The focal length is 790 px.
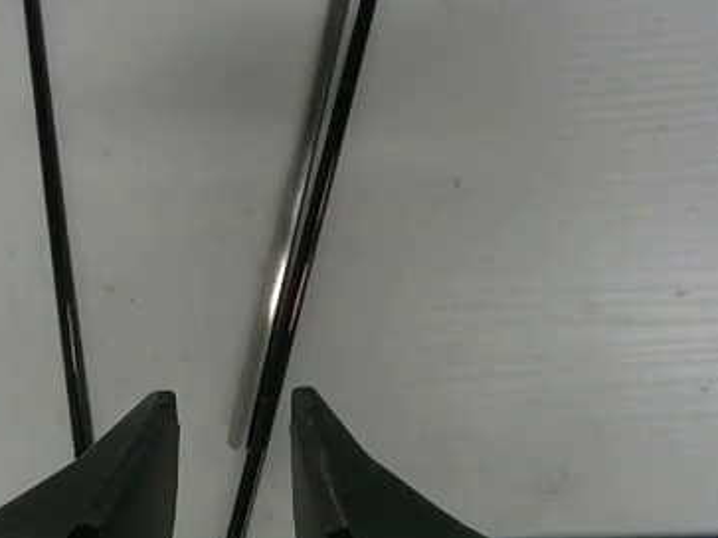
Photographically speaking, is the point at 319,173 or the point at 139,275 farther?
the point at 139,275

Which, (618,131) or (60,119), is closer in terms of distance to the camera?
(618,131)

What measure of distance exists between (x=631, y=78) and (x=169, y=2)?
0.117 meters

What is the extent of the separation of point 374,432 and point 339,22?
119 mm

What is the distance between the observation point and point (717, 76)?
19.1 centimetres

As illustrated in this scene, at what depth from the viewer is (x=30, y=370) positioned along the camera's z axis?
255mm

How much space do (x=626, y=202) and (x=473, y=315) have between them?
0.048 metres

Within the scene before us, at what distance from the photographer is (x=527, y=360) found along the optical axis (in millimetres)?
224

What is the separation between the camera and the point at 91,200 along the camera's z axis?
22.8cm

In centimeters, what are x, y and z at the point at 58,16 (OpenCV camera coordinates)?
(-8.3, -7.0, 20.9)

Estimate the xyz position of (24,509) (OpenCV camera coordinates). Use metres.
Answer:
(-0.038, 0.027, 0.084)

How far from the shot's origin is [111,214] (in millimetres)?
228

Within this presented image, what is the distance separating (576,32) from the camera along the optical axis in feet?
0.631

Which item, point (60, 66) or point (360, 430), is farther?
point (360, 430)

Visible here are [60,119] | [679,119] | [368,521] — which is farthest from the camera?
[60,119]

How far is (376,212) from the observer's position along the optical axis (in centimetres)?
21.6

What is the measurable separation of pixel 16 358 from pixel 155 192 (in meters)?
0.084

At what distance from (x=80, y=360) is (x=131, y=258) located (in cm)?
4.4

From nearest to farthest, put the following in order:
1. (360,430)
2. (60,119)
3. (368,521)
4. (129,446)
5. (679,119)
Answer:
1. (368,521)
2. (129,446)
3. (679,119)
4. (60,119)
5. (360,430)

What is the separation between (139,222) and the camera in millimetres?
228

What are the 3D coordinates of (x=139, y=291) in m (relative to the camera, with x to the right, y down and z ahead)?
(-0.068, 0.007, 0.236)

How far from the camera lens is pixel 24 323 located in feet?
0.814

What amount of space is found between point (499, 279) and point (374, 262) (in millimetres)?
34
